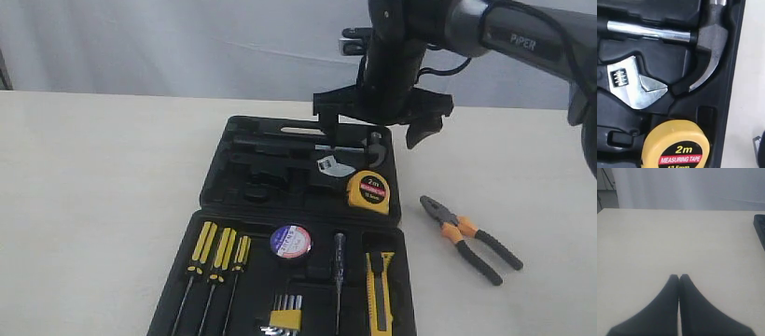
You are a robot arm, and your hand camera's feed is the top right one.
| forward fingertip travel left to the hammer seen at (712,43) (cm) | 10 |
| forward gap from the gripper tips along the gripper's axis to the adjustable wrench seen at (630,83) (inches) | 3 |
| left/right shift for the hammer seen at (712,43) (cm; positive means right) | 4 |
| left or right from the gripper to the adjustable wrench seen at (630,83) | left |
